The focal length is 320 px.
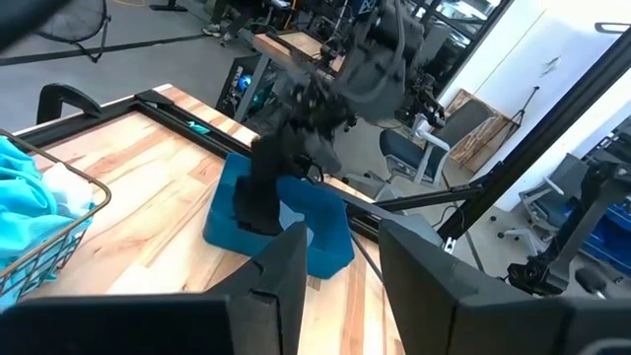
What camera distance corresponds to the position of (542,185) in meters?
3.623

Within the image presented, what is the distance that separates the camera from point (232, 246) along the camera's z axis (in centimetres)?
51.1

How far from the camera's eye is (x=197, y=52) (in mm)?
3711

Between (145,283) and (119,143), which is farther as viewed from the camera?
(119,143)

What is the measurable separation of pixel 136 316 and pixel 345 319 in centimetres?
53.9

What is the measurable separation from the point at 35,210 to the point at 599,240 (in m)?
5.048

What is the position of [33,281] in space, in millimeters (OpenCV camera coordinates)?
(-280, 99, 311)

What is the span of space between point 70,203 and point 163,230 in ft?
0.607

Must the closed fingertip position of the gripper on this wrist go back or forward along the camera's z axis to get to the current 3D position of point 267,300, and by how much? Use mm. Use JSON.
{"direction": "back", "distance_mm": 53}

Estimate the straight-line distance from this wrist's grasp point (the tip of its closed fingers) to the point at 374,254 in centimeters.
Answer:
62.3

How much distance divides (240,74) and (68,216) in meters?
2.420

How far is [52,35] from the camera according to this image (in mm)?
2310

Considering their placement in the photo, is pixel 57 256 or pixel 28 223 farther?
pixel 57 256

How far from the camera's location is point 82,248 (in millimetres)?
400

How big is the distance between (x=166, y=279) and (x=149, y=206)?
0.137m

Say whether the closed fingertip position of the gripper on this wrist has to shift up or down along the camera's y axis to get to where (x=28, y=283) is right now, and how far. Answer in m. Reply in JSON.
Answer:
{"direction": "down", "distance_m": 0.079}

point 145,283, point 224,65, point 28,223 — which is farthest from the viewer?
point 224,65

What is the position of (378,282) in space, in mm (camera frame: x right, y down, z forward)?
(121, 203, 639)

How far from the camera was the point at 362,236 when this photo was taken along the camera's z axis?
73.9 centimetres

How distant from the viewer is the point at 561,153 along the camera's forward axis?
370.2 cm

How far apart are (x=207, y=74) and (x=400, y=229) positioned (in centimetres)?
366.8

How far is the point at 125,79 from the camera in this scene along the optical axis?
2.506 metres

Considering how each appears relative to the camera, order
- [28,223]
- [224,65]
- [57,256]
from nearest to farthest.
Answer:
[28,223]
[57,256]
[224,65]

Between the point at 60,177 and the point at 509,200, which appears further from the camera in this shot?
the point at 509,200

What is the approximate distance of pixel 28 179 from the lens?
29.8 cm

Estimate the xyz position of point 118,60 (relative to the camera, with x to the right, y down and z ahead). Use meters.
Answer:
(-1.690, -1.025, 2.686)

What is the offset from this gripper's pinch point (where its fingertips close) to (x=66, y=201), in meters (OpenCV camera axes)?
(-0.254, 0.001, 0.198)
